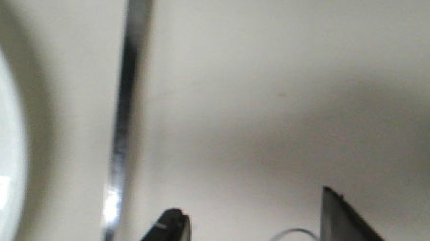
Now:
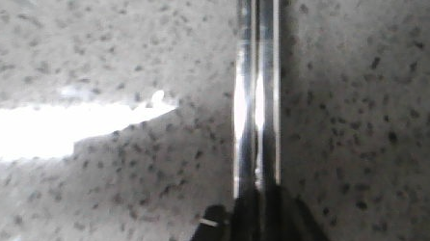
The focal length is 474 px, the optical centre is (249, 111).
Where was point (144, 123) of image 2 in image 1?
out of view
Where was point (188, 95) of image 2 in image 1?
out of view
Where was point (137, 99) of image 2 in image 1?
out of view
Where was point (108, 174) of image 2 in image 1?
out of view
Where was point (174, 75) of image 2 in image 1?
out of view
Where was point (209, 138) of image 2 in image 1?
out of view
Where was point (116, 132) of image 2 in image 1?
out of view
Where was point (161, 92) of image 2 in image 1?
out of view
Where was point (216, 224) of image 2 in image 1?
on the gripper
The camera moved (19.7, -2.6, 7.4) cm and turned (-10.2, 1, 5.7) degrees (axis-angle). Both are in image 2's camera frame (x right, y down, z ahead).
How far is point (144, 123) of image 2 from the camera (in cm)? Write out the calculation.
In image 1: out of view, so can't triangulate
Estimated depth ≈ 12.5 cm
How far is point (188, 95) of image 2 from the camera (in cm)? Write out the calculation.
In image 1: out of view, so can't triangulate
Estimated depth ≈ 12.3 cm
